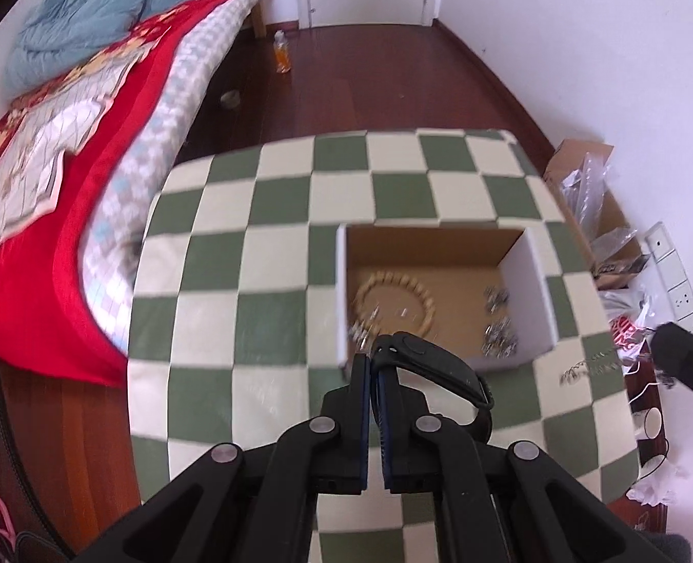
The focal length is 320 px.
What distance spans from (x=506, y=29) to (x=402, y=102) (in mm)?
665

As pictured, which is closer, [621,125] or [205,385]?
[205,385]

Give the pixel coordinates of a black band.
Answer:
[433,360]

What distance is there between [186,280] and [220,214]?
0.303 feet

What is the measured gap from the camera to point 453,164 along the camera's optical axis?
0.39 metres

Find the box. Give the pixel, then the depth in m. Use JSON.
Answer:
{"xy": [535, 286], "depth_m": 0.242}

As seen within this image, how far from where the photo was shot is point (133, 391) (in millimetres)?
267

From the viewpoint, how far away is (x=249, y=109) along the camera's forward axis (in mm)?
1156

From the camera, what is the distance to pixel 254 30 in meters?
1.53

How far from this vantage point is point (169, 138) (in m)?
0.47

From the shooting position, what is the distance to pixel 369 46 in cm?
142.5

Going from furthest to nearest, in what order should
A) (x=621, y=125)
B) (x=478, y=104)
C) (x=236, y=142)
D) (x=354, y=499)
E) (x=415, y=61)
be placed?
(x=415, y=61)
(x=478, y=104)
(x=236, y=142)
(x=621, y=125)
(x=354, y=499)

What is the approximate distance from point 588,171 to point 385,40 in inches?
58.24

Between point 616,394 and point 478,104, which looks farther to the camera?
point 478,104

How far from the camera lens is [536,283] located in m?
0.24

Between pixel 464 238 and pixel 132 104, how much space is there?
2.170ft

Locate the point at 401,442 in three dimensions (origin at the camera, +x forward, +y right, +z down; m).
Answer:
(0.073, 0.014, 0.042)

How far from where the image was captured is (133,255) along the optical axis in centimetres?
36.1

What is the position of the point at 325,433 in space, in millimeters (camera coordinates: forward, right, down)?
(75, -6, 39)
